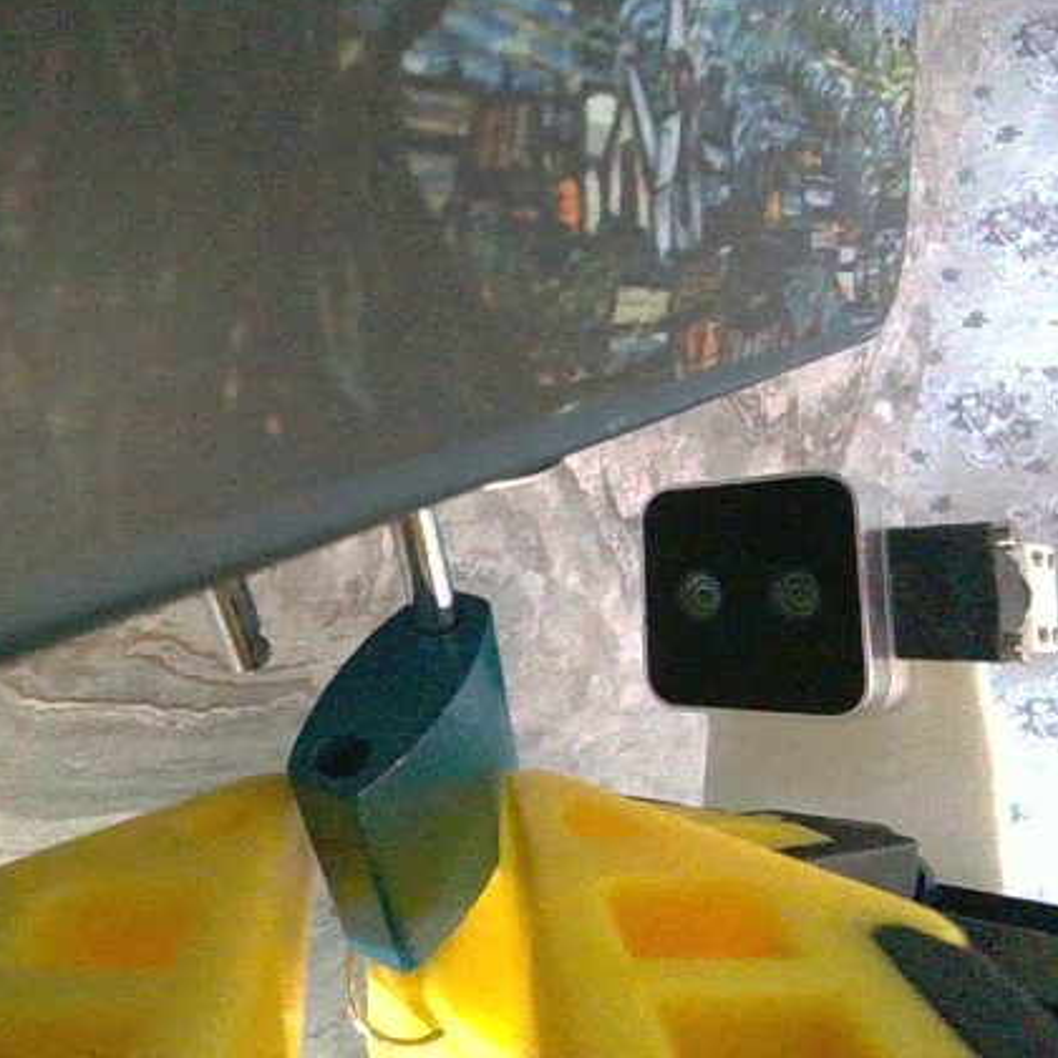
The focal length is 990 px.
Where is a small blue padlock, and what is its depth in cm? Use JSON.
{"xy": [404, 769], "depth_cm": 8.2}
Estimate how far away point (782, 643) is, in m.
0.173
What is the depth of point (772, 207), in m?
0.089
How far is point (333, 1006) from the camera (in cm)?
19.2
